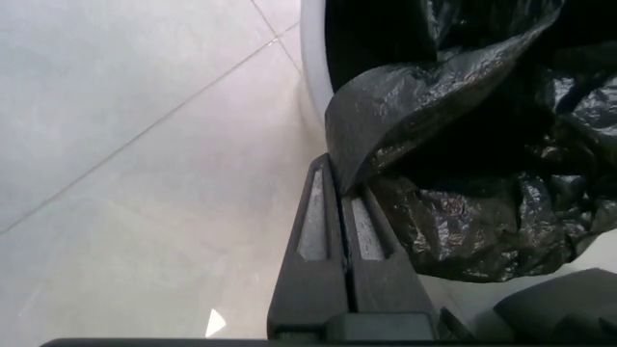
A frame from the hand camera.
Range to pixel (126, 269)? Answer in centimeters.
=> 39.6 cm
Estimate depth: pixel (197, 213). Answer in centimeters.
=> 39.9 cm
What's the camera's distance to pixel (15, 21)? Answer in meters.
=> 0.357 m
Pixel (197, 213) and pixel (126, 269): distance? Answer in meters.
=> 0.113 m
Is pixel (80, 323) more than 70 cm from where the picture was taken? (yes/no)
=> No
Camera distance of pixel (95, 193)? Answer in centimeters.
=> 38.3 cm
